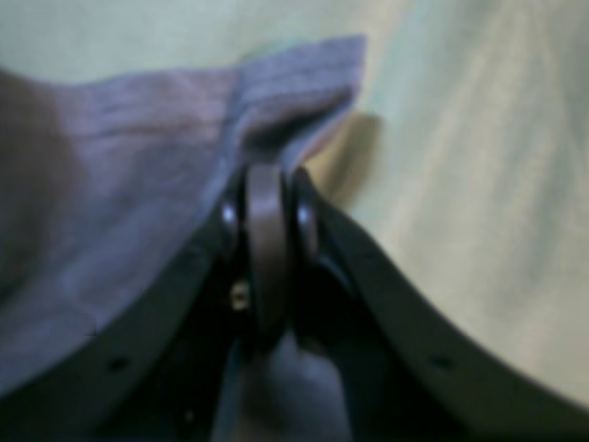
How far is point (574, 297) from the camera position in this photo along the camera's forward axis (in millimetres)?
129

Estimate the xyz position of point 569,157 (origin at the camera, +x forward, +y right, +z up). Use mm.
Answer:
(129, 87, 20)

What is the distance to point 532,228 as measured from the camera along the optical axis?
128 millimetres

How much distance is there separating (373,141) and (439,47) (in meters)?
0.036

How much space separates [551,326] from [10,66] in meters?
0.184

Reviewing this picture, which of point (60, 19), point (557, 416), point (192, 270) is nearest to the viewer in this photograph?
point (557, 416)

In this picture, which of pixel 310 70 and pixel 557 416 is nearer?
pixel 557 416

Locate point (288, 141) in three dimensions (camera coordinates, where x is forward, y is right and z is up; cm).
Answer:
(11.6, -0.2, 2.3)

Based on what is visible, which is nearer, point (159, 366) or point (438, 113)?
point (159, 366)

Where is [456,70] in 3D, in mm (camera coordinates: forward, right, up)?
(126, 51, 47)

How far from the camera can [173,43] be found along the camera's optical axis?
0.119 meters

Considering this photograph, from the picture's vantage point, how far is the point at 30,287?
115 millimetres

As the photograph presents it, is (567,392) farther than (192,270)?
Yes

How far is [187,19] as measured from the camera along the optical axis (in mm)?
120

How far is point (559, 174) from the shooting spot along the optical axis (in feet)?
0.422

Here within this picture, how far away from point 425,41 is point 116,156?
3.95 inches

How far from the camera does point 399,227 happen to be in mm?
125

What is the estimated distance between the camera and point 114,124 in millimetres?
114

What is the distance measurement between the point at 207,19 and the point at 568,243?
0.133 meters

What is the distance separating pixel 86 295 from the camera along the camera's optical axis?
4.49 inches

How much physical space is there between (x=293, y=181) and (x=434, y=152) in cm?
4.9

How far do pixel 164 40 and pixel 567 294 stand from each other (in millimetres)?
149

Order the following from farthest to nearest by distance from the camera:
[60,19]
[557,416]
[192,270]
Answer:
[60,19] > [192,270] > [557,416]
